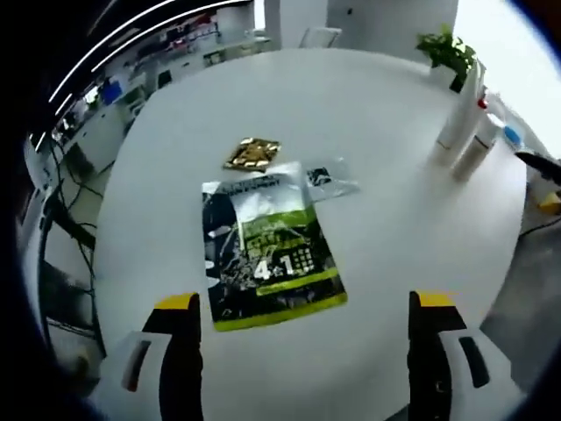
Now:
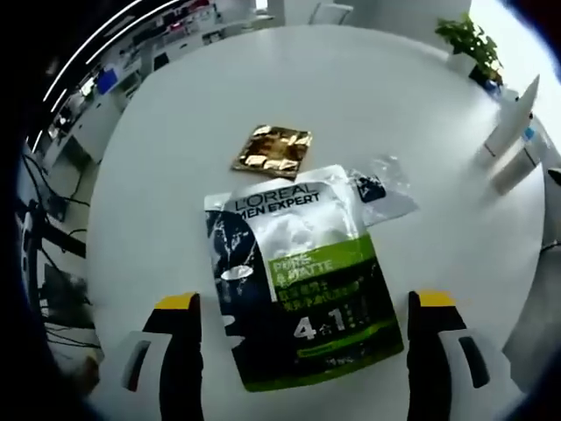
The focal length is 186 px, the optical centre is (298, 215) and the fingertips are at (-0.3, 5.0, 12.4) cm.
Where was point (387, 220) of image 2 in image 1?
[330, 198]
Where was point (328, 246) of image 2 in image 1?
[283, 213]
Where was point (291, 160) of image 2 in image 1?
[264, 160]
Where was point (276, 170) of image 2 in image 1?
[253, 167]
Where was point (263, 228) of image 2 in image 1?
[240, 202]
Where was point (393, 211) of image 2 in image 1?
[335, 192]
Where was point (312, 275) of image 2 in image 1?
[270, 232]
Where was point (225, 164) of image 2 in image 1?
[218, 164]
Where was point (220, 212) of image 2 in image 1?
[212, 194]
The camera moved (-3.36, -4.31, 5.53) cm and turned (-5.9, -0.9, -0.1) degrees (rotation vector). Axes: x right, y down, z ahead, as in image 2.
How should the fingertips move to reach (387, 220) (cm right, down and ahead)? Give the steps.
Same point in image 1: (330, 198)
Lens distortion: too large to triangulate
Estimated depth ≈ 14.0 cm
Right of the camera ≈ 7.2 cm
Down from the camera ≈ 0.4 cm
From the fingertips = (right, down, depth) − fingertips = (7.2, 0.4, 14.0) − (-0.3, 5.0, 12.4) = (7.5, -4.6, 1.6) cm
Between the fingers? no
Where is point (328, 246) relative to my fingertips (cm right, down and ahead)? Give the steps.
Same point in image 1: (283, 213)
Lens distortion: small
Without the rotation = (283, 213) rotated by (5.9, 0.9, 0.1) degrees = (286, 194)
Parallax in y = 194 − 246 = -52 px
Pixels from centre = 194 − 215 = -21 px
Depth = (focal length × move down − pixels from centre × move ahead) / parallax = (186 × (-4.31) − (-21) × 5.53) / (-52) = (-801.66 − (-116.13)) / (-52) = -685.53 / (-52) = 13.2 cm
Right of the camera = (x − centre x) × depth / focal length = (328 − 298) × 13.2 / 186 = 2.1 cm
Down from the camera = (y − centre y) × depth / focal length = (246 − 215) × 13.2 / 186 = 2.2 cm
From the fingertips = (right, down, depth) − fingertips = (2.1, 2.2, 13.2) − (-0.3, 5.0, 12.4) = (2.4, -2.8, 0.8) cm
Between the fingers? no
